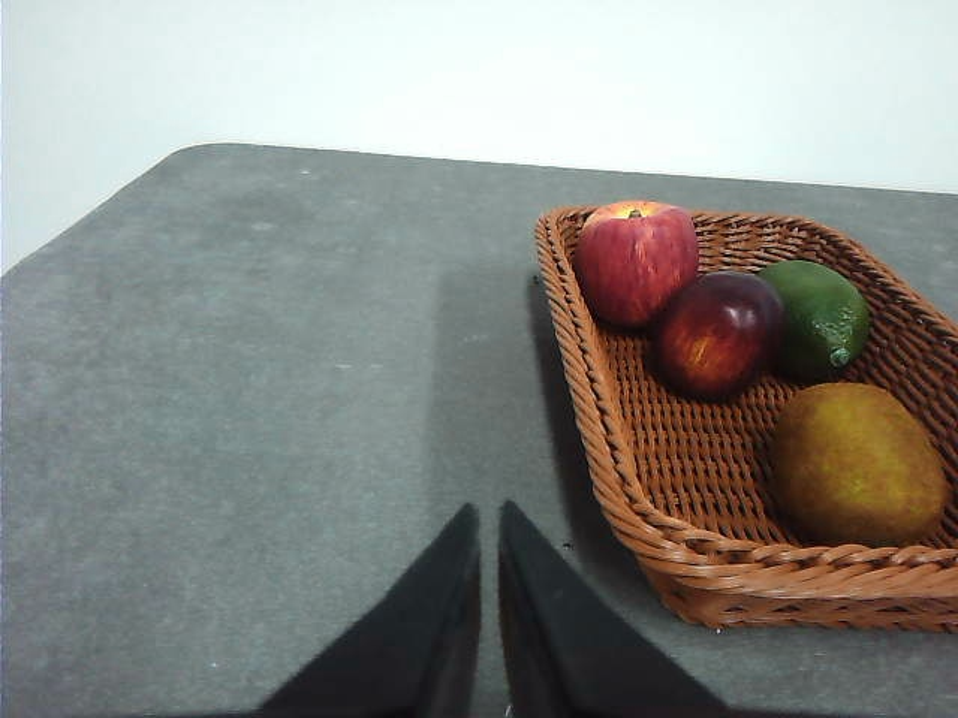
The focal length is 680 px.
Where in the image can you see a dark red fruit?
716,332
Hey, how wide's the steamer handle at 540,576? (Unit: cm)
I can't tell, because I don't see any steamer handle.
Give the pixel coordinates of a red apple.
636,262
